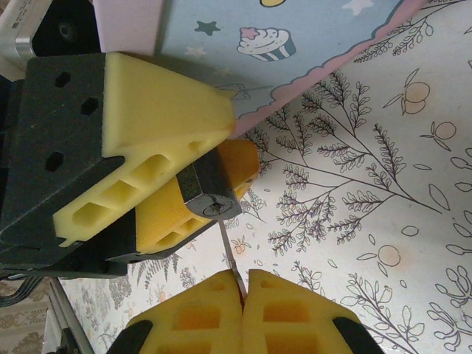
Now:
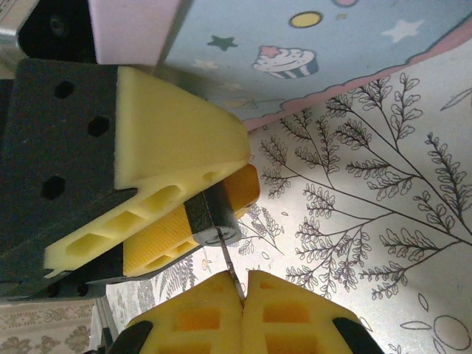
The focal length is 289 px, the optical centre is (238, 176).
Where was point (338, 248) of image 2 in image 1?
[311, 211]
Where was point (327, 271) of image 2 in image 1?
[302, 230]
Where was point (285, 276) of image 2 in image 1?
[268, 240]
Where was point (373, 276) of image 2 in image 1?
[338, 228]
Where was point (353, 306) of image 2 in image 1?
[323, 252]
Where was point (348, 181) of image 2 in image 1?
[319, 160]
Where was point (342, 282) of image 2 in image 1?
[314, 236]
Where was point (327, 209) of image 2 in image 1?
[302, 183]
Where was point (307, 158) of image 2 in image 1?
[286, 144]
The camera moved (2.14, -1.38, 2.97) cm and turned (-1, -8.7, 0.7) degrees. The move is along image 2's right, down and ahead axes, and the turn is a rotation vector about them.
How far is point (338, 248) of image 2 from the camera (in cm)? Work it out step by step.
In image 1: (311, 211)
Lens distortion: small
With the camera's turn undone = (311, 211) rotated by (1, 8.7, -0.7) degrees = (360, 206)
Parallax in y = 206 - 248 = -42 px
Pixels from centre = 206 - 176 = 30 px
Depth = (focal length * move down - pixels from centre * move ahead) / parallax = (289 * (-1.38) - 30 * 2.97) / (-42) = (-398.82 - 89.1) / (-42) = -487.92 / (-42) = 11.6 cm
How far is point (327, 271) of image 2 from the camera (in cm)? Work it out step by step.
In image 1: (302, 230)
Lens distortion: small
With the camera's turn undone = (302, 230) rotated by (1, 8.7, -0.7) degrees = (350, 226)
Parallax in y = 226 - 271 = -45 px
Pixels from centre = 226 - 176 = 50 px
Depth = (focal length * move down - pixels from centre * move ahead) / parallax = (289 * (-1.38) - 50 * 2.97) / (-45) = (-398.82 - 148.5) / (-45) = -547.32 / (-45) = 12.2 cm
